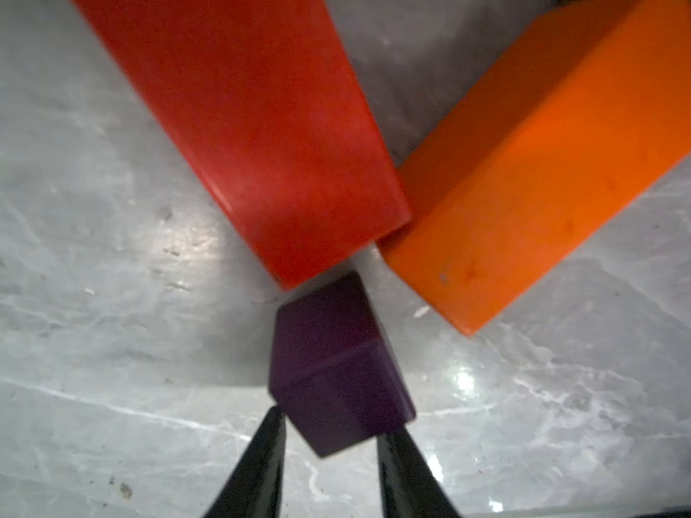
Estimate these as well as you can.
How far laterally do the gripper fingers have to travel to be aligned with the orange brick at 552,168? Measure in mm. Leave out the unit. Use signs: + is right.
+44
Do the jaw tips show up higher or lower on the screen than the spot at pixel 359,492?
higher
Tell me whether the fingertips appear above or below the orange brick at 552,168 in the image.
below
